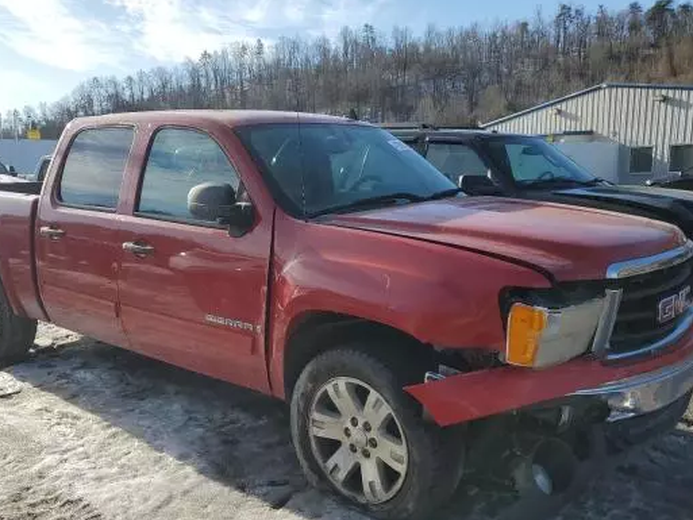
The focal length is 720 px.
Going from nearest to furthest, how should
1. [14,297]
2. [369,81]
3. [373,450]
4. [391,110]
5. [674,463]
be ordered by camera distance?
[373,450] → [674,463] → [14,297] → [369,81] → [391,110]

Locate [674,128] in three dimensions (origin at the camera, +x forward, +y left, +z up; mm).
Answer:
(34577, -15460, 6160)

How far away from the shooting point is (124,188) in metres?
4.37

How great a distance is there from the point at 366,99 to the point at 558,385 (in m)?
8.47

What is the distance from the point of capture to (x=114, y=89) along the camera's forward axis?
965 cm

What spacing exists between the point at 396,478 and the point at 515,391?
783 millimetres

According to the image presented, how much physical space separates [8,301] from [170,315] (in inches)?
83.4

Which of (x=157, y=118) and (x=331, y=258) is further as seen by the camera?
(x=157, y=118)

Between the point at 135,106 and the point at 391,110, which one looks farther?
the point at 391,110

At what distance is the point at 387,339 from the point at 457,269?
53 centimetres

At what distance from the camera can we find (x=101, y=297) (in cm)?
448

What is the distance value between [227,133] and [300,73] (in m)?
3.72

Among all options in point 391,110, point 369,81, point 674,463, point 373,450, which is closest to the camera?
point 373,450

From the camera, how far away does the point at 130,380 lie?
5.17 metres

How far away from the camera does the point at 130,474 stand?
368cm

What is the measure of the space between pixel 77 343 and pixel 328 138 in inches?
129

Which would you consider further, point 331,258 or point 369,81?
point 369,81

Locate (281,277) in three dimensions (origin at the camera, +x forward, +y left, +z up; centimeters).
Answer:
(345, 31, -8)

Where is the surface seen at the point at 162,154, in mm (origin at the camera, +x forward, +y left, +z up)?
(4258, 1089, 624)

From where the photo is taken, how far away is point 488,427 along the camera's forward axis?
3.06m

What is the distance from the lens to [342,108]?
8.24 metres

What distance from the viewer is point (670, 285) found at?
3.35 meters

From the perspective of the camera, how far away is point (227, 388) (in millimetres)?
5025
